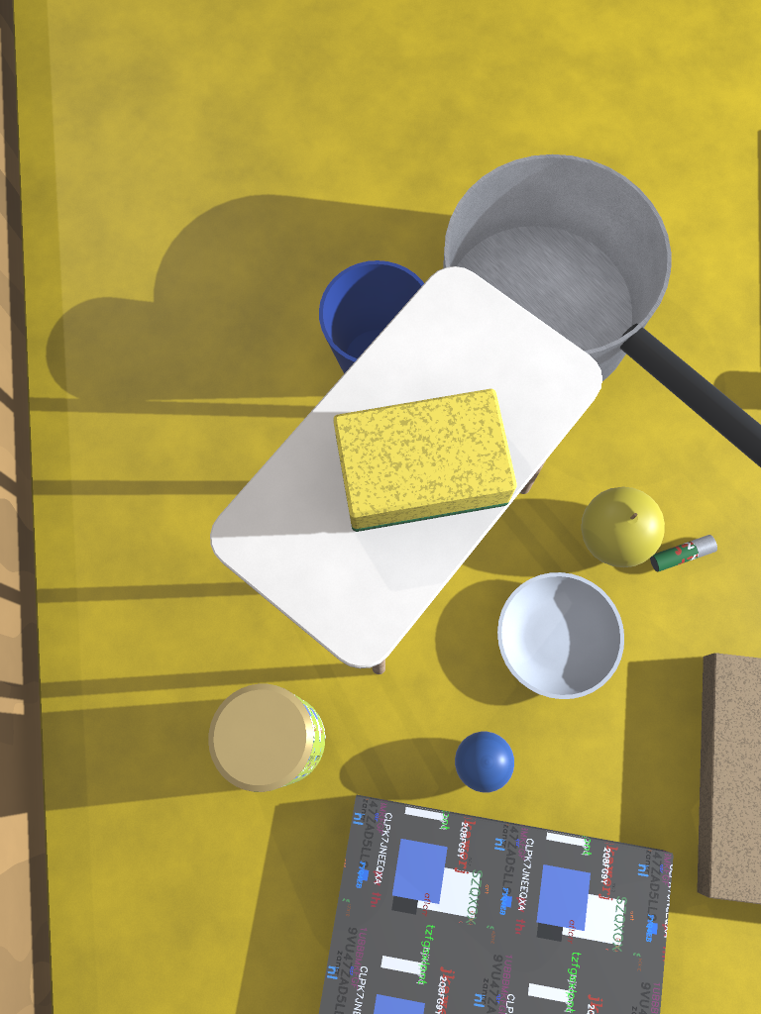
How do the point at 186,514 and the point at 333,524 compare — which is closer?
the point at 333,524

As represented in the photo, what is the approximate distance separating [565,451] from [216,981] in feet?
1.56

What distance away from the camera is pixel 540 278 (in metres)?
0.78

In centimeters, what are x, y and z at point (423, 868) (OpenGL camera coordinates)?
(3.0, -25.4, -63.9)

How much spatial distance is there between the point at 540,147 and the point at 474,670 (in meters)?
0.47

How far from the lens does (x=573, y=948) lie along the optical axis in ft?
2.05

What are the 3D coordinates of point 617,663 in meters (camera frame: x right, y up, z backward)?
(0.177, -0.117, -0.680)

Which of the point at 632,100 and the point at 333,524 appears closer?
the point at 333,524

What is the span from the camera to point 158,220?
0.80 m

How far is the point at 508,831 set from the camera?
645mm

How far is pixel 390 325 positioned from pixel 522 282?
273 mm

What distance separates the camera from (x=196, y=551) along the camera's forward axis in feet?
2.38

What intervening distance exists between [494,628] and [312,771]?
0.576 ft

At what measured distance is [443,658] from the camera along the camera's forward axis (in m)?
0.70

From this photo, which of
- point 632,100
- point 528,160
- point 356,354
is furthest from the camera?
point 632,100

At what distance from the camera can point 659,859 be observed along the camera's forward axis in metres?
0.64

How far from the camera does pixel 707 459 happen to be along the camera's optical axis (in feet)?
2.43
